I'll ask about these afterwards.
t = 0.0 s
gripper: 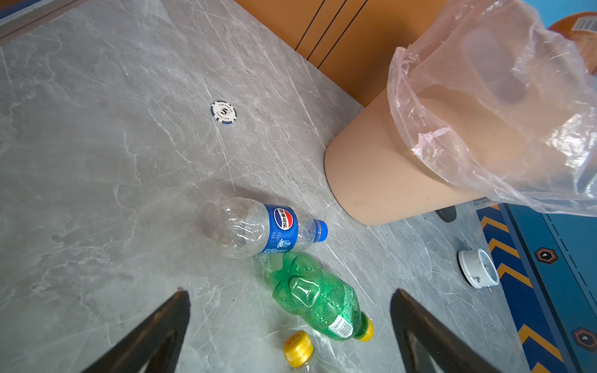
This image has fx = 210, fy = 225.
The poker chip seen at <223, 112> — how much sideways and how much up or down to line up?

10.2 centimetres left / 3.3 centimetres up

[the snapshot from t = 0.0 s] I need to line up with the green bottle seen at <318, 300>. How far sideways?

3.1 centimetres right

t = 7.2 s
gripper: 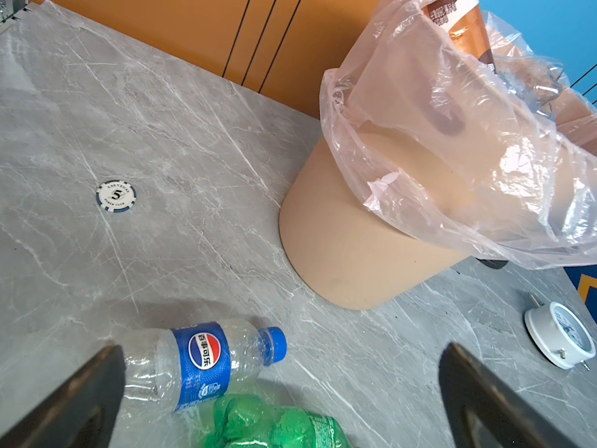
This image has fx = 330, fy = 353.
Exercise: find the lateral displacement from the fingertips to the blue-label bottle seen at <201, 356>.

6.1 centimetres left

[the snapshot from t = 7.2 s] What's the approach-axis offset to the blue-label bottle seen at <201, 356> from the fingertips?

Around 10.8 centimetres

